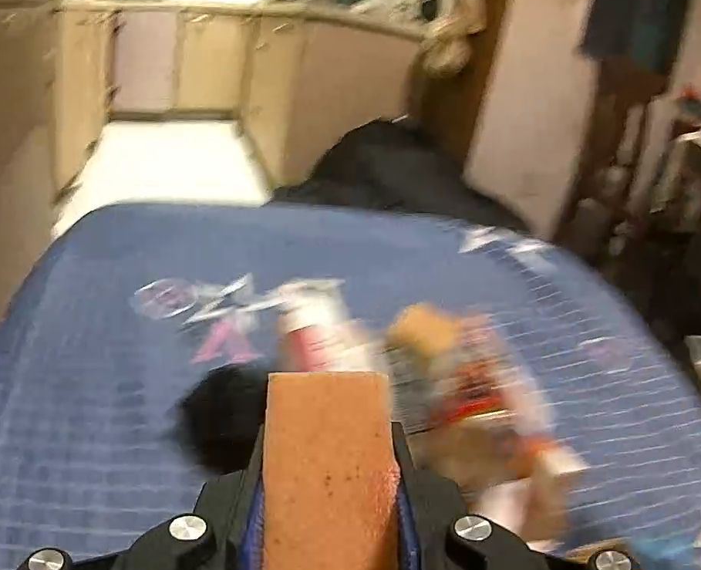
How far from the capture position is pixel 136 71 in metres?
2.631

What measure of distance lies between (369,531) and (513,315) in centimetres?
38.0

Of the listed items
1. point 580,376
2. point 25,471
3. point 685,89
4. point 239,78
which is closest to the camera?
point 25,471

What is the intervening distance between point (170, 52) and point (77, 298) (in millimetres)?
2904

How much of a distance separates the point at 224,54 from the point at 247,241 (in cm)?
279.7

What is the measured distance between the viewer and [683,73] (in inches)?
69.27

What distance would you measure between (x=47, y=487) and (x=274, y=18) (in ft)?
7.093

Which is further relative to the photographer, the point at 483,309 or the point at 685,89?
the point at 685,89

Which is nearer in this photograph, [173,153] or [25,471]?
[25,471]

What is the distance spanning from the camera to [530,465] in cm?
20.6

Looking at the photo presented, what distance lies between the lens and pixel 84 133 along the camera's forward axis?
1.899 meters

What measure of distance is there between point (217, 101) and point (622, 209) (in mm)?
2506

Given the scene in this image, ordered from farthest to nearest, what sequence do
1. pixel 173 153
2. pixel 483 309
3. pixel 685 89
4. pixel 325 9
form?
pixel 173 153
pixel 685 89
pixel 325 9
pixel 483 309

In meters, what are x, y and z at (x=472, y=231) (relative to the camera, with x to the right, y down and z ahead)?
(0.152, -0.067, 0.576)

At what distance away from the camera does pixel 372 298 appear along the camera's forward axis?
1.363 feet

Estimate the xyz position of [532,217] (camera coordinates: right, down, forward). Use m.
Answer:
(0.748, -0.283, 1.842)

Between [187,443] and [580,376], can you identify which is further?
[580,376]

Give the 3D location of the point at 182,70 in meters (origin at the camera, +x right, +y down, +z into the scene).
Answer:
(-1.070, -1.411, 2.724)

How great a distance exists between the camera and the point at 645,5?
5.028 ft

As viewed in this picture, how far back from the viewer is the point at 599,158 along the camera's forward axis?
172.2 cm

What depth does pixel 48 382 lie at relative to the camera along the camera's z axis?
0.876 ft

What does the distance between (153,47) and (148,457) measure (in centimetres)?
306.8

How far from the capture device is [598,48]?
4.984ft
